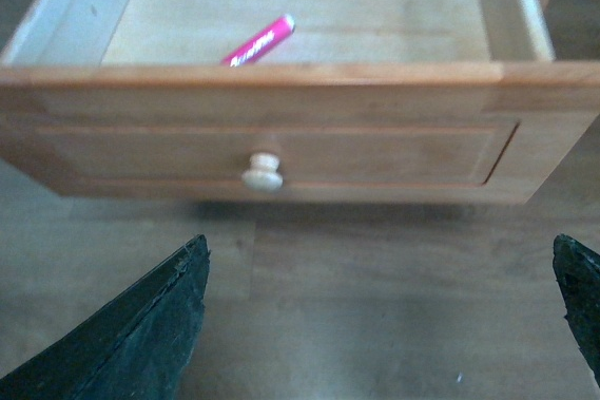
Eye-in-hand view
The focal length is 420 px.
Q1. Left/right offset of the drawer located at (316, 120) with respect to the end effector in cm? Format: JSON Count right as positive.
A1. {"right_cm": -2.0}

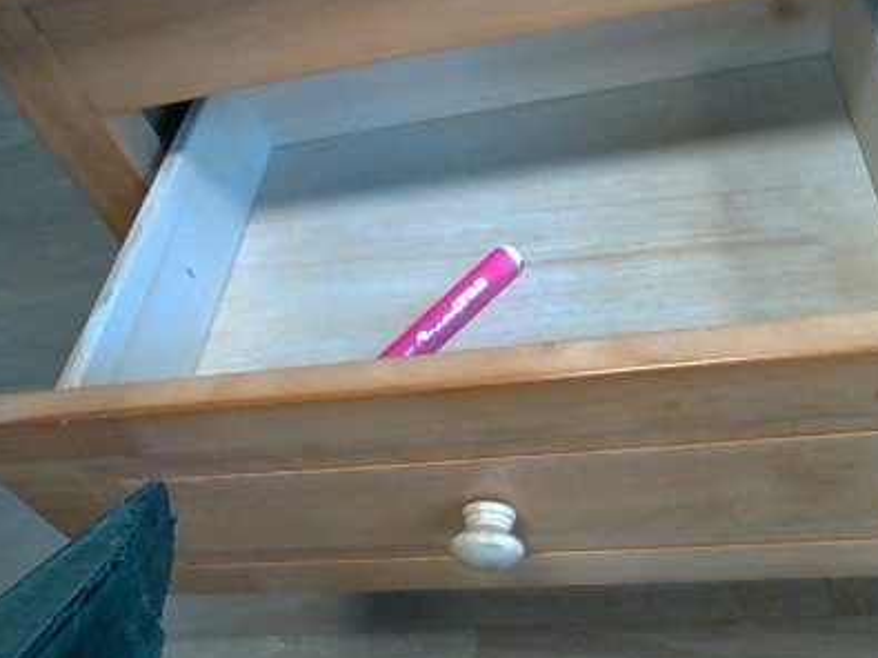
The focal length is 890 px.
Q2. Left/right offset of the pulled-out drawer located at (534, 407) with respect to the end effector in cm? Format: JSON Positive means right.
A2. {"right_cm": 1.8}

